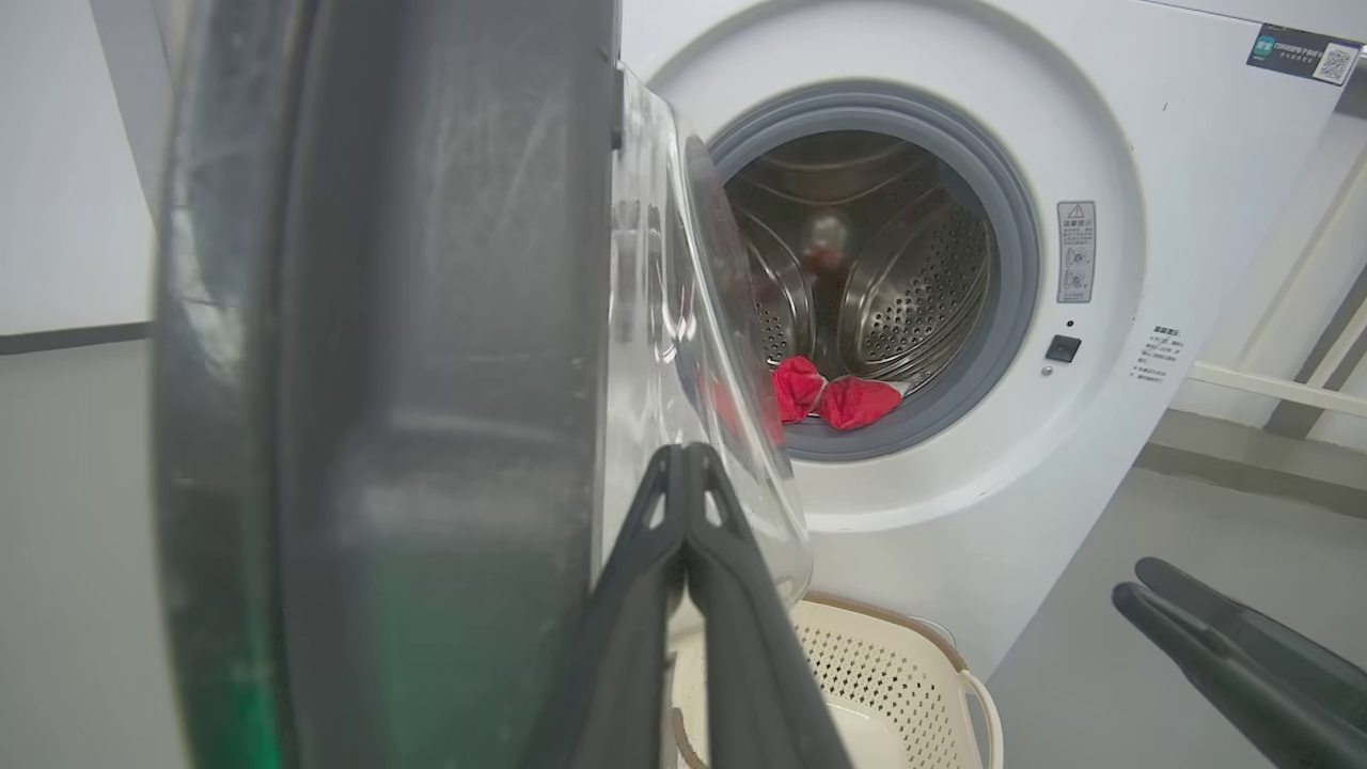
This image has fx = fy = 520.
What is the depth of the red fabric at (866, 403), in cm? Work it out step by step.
True size ≈ 7.9 cm
Edge pixels: (819, 403), (898, 403)
Apparent size = 898 − 819 = 79 px
Depth = focal length × true size ÷ apparent size = 520 × 7.9 ÷ 79 = 52.0 cm
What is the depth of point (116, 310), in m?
1.108
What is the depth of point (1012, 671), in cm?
64.6
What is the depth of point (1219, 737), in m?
0.583
